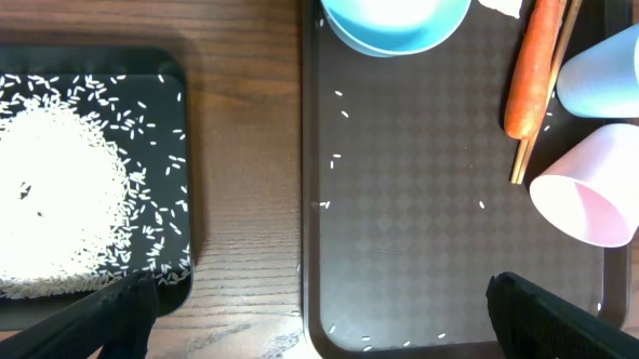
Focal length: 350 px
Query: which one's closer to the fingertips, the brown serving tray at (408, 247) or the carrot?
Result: the brown serving tray
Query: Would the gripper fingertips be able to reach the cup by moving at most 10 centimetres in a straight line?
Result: no
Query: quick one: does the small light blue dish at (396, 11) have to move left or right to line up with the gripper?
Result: left
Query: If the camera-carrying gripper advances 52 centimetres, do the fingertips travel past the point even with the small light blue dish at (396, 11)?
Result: yes
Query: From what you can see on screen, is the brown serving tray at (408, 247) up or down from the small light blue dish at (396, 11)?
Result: down
